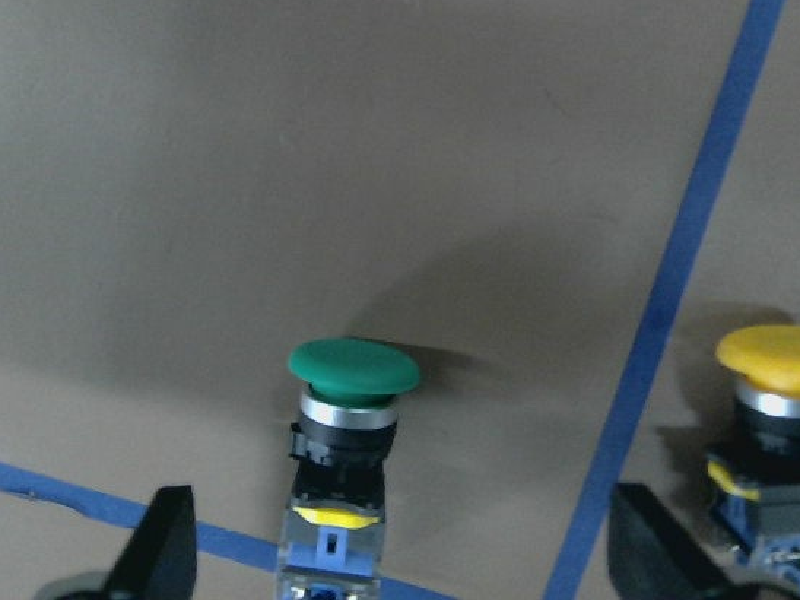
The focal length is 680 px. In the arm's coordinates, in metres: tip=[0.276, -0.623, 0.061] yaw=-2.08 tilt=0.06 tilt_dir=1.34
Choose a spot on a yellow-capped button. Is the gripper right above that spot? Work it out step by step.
Yellow-capped button: pixel (775, 355)
Going straight down, the gripper lands at: (402, 426)
Offset right in the picture ≈ 0.105 m
Offset up in the picture ≈ 0.023 m
Picture right, in the arm's axes = (cos(yaw), sin(yaw)) = (cos(-2.08), sin(-2.08)) = (-0.487, -0.873)
Picture up, in the arm's axes = (-sin(yaw), cos(yaw)) = (0.873, -0.487)
Move = offset right × picture right + offset up × picture up = 0.105 × (-0.487, -0.873) + 0.023 × (0.873, -0.487) = (-0.031, -0.103) m
Goal = tip + move = (0.276, -0.623) + (-0.031, -0.103) = (0.245, -0.726) m
Distance to move = √((-0.031)² + (-0.103)²) = 0.108 m
Lined up (within 0.02 m)? 0.108 ≥ 0.02, so no
